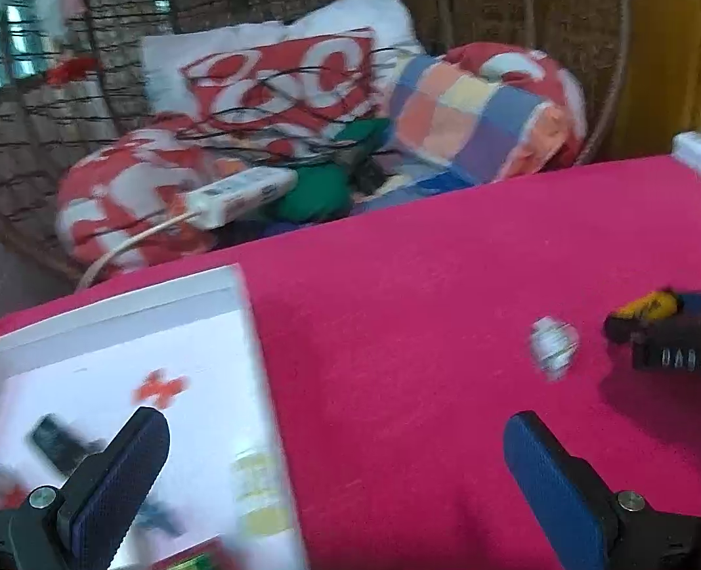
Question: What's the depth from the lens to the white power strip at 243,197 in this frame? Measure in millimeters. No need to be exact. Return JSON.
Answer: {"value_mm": 398}

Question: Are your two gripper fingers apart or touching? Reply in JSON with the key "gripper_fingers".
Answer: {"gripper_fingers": "apart"}

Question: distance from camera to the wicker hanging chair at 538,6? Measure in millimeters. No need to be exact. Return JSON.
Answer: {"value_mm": 515}

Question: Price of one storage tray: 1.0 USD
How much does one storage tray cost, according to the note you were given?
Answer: One storage tray costs 1.0 USD.

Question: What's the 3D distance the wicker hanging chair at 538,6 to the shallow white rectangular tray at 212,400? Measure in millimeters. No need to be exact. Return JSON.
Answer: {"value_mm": 744}

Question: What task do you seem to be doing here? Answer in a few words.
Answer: Sorting small items on a table

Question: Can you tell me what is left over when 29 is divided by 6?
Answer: The remainder when 29 is divided by 6 is 5.

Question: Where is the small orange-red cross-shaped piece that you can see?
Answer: The small orange-red cross-shaped piece is in the white tray.

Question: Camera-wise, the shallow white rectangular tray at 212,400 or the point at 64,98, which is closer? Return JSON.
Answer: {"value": "shallow white rectangular tray at 212,400"}

